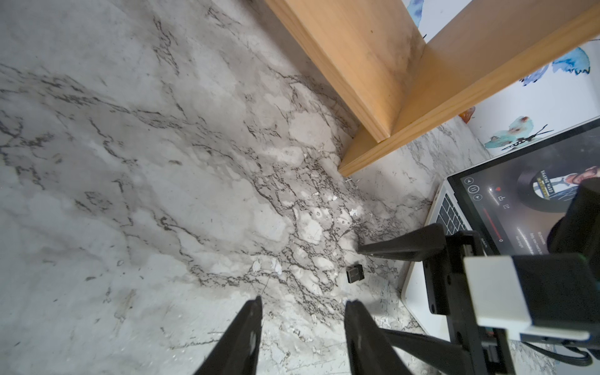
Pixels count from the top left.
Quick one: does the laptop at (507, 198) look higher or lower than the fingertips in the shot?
higher
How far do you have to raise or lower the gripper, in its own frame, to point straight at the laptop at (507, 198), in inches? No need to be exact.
3 inches down
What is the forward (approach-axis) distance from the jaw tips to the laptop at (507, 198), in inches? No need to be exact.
9 inches
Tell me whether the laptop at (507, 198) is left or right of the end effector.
right
